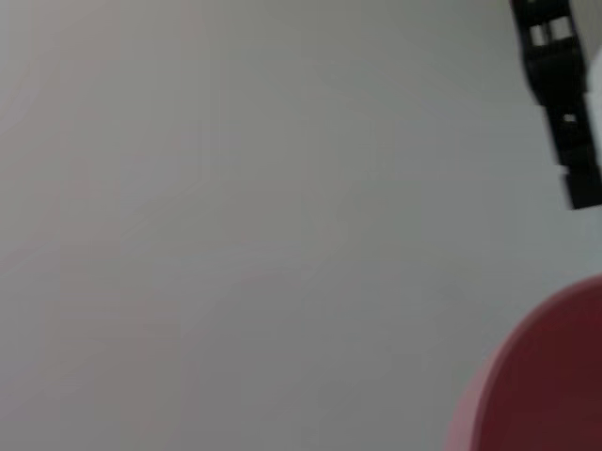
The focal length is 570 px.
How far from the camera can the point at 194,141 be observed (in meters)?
0.496

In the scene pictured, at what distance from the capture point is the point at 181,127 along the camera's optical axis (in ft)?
1.636

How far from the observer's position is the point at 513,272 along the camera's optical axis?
51.1 cm

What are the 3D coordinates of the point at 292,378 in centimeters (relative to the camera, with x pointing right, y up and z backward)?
(-0.2, -11.1, -42.2)

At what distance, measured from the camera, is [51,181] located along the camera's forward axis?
0.456 m

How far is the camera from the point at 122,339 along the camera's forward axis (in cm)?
42.0

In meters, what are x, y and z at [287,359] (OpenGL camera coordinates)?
(-0.006, -0.098, -0.429)

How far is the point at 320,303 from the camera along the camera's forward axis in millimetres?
454

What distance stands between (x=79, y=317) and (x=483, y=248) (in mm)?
338

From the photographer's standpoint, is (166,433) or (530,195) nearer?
(166,433)

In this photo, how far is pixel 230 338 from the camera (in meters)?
0.431

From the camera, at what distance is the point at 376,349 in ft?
1.456

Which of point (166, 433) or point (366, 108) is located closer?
point (166, 433)

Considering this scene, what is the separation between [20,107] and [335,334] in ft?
1.038

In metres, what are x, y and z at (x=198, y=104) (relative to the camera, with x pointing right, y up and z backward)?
(-0.085, 0.110, -0.512)

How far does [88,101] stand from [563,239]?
1.459ft

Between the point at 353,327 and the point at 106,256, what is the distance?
7.82 inches

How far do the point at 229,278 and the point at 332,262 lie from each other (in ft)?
0.284

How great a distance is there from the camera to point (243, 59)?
0.543m

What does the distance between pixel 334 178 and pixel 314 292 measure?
11.2 cm
